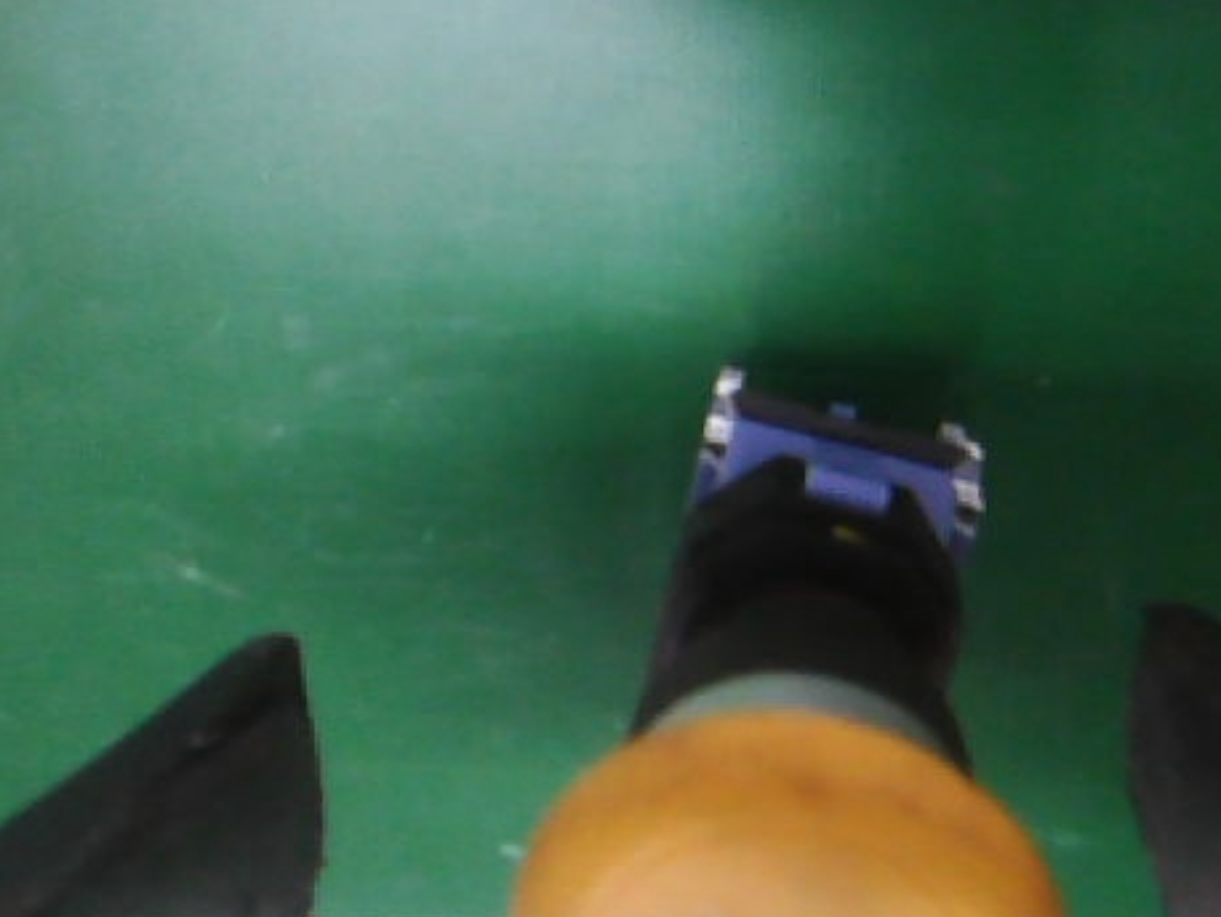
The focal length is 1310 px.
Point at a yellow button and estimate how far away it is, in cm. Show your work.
Location: (758, 875)
Opposite edges: (523, 874), (1049, 874)
Span in the image = 1049 - 523 = 526 px
Real span ≈ 3.7 cm
Distance = focal length · real span / span in the image = 1310 · 3.7 / 526 = 9.2 cm
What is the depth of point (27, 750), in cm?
18.3
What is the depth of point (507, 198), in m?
0.152
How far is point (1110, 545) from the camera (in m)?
0.158
